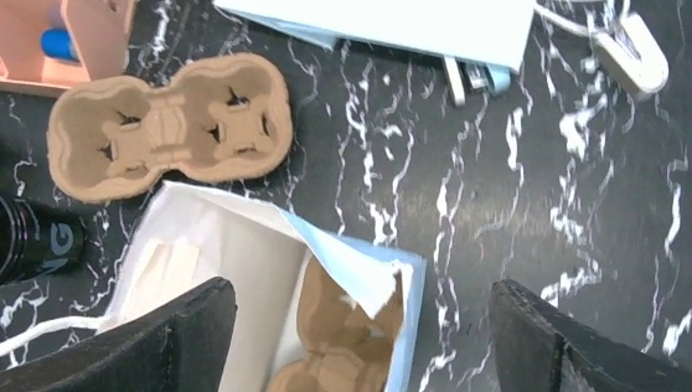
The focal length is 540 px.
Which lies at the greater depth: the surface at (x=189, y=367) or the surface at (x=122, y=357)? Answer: surface at (x=189, y=367)
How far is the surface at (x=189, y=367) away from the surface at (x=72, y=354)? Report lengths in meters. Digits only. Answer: 0.029
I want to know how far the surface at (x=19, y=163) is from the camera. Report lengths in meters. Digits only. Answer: 0.548
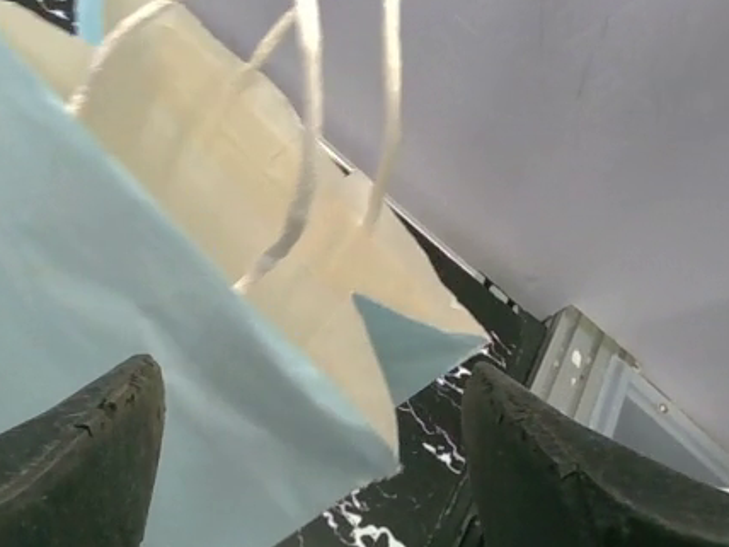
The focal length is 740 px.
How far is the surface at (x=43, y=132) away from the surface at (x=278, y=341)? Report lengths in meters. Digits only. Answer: 0.101
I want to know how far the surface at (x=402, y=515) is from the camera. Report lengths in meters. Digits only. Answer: 0.519
